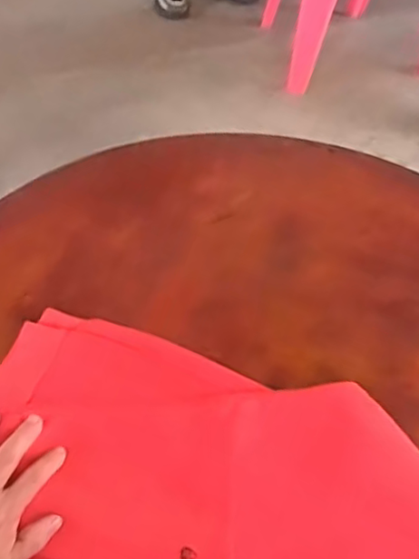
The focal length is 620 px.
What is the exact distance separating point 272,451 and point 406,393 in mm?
163

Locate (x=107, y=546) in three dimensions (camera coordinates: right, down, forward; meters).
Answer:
(-0.083, 0.216, 0.491)

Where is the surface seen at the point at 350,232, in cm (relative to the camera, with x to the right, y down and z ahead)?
(16.9, -5.5, 75.9)

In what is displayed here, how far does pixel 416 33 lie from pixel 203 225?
4.745ft

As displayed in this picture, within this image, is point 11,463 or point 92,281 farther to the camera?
point 92,281

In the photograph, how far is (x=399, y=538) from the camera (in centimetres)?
51.8

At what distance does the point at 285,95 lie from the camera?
174.0 centimetres

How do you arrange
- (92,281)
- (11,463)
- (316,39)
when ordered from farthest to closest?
(316,39)
(92,281)
(11,463)

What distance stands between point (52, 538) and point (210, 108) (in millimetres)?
1300

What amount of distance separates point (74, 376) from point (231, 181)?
1.129 feet

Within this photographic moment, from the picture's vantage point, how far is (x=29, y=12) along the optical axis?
2001 millimetres

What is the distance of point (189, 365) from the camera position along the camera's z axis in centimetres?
61.3

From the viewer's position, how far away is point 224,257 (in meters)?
0.728

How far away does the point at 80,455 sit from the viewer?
0.538 metres

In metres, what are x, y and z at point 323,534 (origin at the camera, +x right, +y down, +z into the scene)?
(0.094, 0.213, 0.514)

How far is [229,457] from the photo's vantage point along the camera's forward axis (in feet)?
1.793

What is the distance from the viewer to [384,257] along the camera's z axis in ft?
2.436

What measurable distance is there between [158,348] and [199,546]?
201 mm

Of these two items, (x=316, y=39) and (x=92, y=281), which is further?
(x=316, y=39)

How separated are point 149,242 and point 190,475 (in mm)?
294

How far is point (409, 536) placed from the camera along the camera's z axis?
0.520 metres

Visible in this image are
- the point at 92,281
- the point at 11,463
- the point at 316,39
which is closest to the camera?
the point at 11,463
